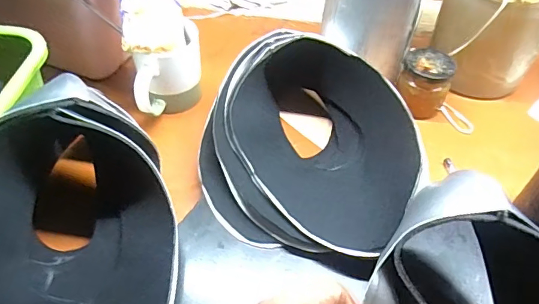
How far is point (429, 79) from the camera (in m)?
0.52
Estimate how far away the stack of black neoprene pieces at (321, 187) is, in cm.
46.0
